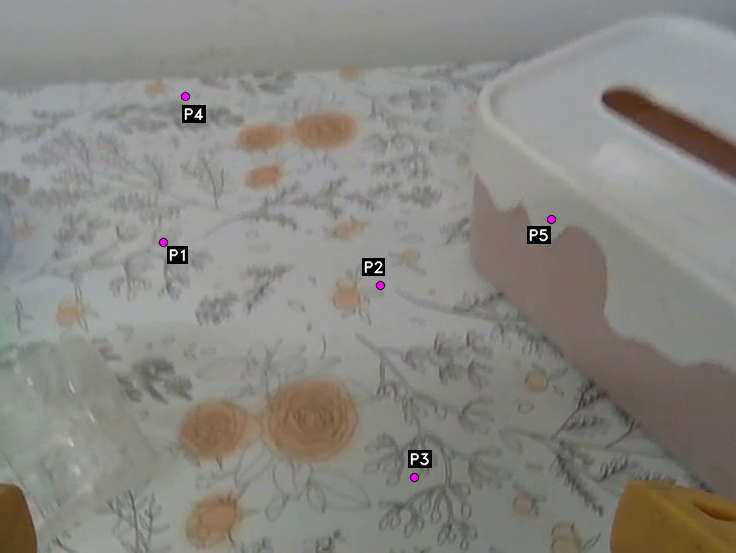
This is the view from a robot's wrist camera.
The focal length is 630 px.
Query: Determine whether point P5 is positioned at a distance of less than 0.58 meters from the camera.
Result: Yes
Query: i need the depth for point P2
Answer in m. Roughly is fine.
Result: 0.31
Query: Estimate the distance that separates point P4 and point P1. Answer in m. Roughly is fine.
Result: 0.14
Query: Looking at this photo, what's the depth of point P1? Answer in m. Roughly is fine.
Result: 0.33
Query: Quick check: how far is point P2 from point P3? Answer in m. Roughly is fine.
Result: 0.10
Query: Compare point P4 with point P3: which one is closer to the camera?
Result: point P3
